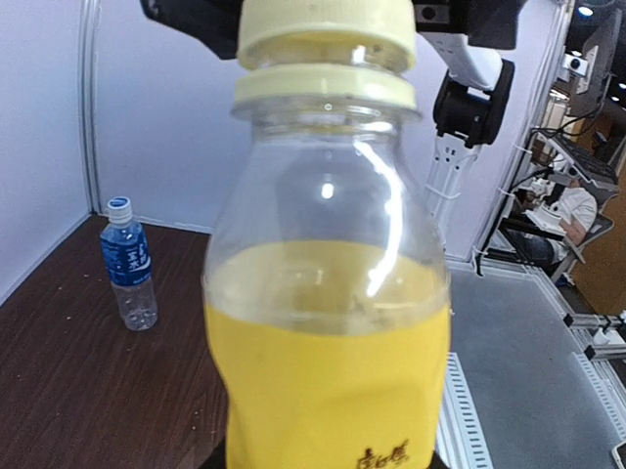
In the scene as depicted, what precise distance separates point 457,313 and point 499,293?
0.180 metres

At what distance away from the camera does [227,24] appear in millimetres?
85

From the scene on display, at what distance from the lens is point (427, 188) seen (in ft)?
1.606

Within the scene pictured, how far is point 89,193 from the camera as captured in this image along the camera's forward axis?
0.697m

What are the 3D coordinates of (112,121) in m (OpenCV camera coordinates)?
(-0.488, -0.289, 0.629)

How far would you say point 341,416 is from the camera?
46 mm

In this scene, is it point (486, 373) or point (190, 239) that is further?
point (190, 239)

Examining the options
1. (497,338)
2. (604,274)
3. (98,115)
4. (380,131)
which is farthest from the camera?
(604,274)

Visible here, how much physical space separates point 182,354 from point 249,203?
0.463m

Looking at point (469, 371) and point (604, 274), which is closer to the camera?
point (469, 371)

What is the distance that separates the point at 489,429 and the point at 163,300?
569mm

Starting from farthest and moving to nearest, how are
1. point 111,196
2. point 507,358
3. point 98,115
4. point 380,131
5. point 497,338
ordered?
point 111,196 > point 98,115 > point 497,338 > point 507,358 > point 380,131

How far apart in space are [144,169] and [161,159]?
0.189ft

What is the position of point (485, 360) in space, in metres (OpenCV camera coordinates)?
(0.299, 0.210, 0.525)

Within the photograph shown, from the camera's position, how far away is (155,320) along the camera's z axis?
46.8 cm

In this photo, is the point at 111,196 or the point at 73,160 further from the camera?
the point at 111,196

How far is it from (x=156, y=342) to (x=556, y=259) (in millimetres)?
1890

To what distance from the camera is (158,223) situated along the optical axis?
0.717 meters

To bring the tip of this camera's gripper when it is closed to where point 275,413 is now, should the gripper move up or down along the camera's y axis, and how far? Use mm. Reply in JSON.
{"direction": "up", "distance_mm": 27}

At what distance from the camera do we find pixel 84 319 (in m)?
0.434

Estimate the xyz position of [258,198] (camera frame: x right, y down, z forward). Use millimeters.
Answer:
(-10, -7, 50)

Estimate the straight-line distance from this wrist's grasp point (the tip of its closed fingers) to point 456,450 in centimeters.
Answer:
40.4

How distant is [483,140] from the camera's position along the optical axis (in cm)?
40.9

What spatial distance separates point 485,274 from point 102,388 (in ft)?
2.807

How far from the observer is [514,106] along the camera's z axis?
0.607 m

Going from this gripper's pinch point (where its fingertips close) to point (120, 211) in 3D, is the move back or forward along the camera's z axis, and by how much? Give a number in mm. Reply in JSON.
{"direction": "forward", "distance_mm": 257}

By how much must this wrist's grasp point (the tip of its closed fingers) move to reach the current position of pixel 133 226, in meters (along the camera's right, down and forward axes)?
(-0.243, -0.077, 0.284)
